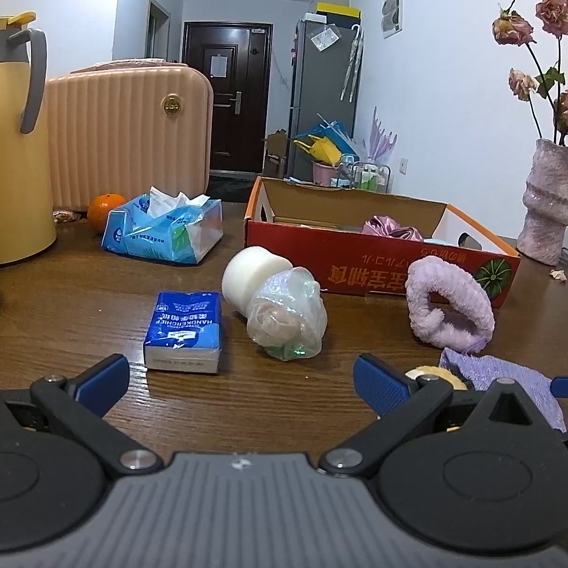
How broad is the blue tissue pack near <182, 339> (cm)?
5.2

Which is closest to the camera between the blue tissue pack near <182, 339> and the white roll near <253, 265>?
blue tissue pack

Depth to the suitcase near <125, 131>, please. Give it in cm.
46.8

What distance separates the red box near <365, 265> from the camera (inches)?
13.4

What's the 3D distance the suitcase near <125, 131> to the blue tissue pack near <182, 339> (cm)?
36.6

